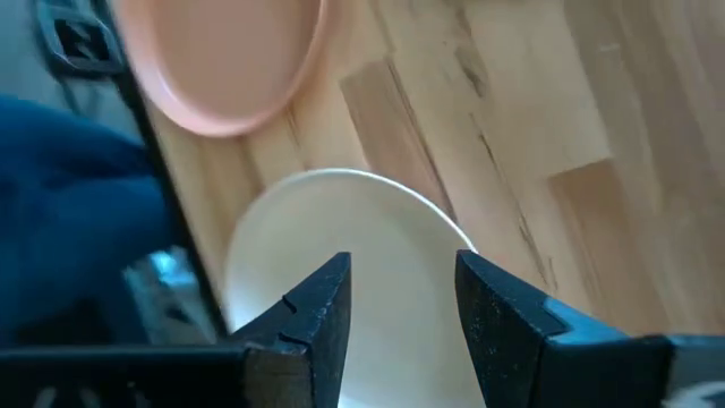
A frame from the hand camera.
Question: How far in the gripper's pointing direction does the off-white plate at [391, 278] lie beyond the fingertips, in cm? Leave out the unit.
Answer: 12.5

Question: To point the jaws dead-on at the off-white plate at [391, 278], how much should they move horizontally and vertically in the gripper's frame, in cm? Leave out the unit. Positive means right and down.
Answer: (0.5, 8.1)

